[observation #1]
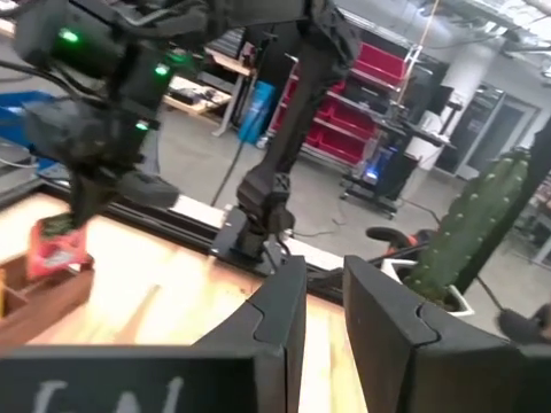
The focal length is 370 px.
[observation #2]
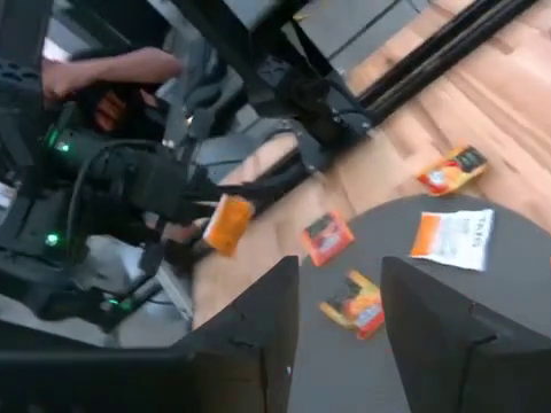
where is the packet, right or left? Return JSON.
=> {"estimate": "right"}
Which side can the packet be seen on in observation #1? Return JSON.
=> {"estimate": "left"}
